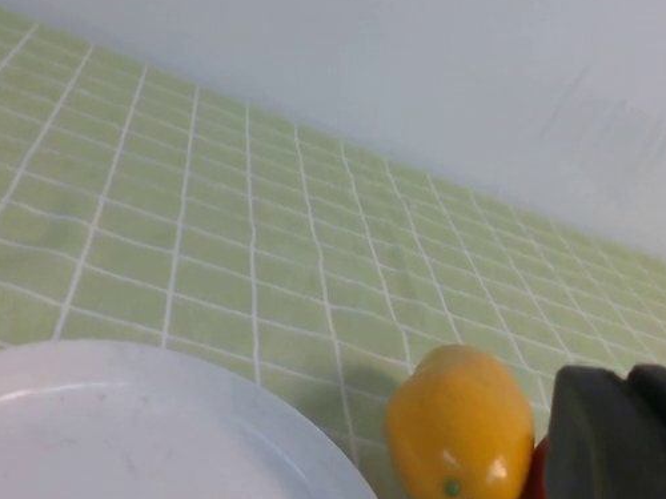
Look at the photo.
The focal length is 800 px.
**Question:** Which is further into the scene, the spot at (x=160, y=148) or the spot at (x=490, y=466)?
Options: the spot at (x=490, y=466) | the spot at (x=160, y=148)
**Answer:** the spot at (x=160, y=148)

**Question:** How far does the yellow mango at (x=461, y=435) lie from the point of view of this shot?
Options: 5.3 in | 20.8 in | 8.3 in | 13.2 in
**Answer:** 13.2 in

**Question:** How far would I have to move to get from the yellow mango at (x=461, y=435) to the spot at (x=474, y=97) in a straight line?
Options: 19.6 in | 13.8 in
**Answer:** 19.6 in

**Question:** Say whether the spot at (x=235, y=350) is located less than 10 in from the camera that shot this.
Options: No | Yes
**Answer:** No

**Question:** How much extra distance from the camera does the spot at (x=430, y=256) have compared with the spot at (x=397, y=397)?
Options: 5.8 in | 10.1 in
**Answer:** 10.1 in

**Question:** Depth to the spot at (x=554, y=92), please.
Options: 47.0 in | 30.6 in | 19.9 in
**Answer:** 30.6 in

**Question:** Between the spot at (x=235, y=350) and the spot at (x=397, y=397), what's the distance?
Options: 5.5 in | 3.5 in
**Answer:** 3.5 in

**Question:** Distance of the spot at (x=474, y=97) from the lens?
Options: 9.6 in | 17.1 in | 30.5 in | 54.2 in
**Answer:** 30.5 in

